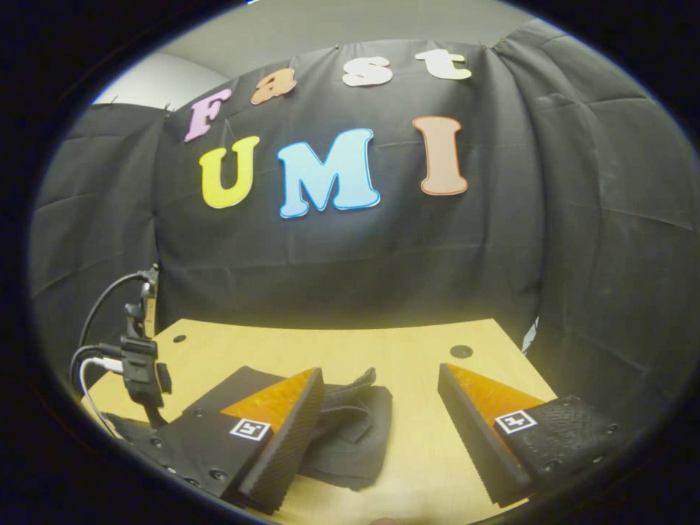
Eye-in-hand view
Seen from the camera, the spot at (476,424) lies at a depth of 2.5 inches.
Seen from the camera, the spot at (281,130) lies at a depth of 30.3 inches.
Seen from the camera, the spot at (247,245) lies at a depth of 33.6 inches.
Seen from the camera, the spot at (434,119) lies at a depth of 24.5 inches.
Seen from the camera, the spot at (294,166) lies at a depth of 29.8 inches.
